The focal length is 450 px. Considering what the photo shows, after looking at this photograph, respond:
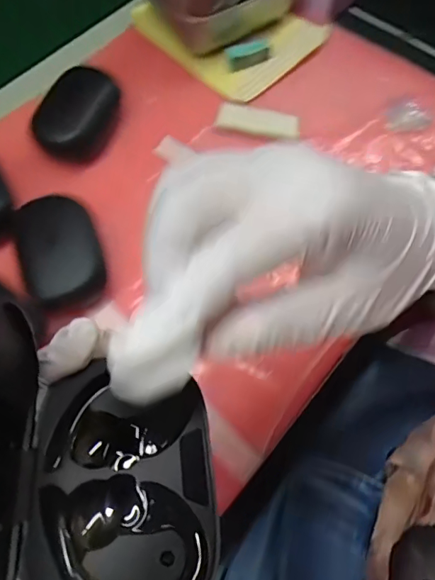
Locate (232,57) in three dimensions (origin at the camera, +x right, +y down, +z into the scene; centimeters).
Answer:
(1.3, -20.6, 40.1)

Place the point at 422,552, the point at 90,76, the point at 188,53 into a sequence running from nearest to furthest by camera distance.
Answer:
the point at 422,552
the point at 90,76
the point at 188,53

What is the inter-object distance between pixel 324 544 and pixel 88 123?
0.36m

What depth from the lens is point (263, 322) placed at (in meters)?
0.15

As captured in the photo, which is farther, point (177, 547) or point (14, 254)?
point (14, 254)

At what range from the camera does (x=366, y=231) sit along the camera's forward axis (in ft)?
0.47

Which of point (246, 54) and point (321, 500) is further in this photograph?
point (246, 54)

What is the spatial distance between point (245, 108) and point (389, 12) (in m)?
0.20

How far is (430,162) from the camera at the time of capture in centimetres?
38.1

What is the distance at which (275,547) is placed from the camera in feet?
1.11

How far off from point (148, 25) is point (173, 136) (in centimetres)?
12.3

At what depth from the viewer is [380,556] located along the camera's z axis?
26.0cm

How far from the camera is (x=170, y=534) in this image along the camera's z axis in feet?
0.45

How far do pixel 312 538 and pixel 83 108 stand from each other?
0.37 metres

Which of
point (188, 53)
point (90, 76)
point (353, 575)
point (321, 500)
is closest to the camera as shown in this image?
point (353, 575)

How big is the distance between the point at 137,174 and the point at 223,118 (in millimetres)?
86

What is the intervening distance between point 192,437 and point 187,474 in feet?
0.04

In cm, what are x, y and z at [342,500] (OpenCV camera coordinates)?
(8.7, 14.6, 31.5)

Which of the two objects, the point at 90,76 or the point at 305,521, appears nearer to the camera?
the point at 305,521

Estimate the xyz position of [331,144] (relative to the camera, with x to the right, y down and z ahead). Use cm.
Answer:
(9.7, -12.4, 38.5)

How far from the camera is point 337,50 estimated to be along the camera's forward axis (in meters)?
0.41

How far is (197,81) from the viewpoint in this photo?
0.41 metres

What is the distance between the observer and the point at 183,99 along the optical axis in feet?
1.30
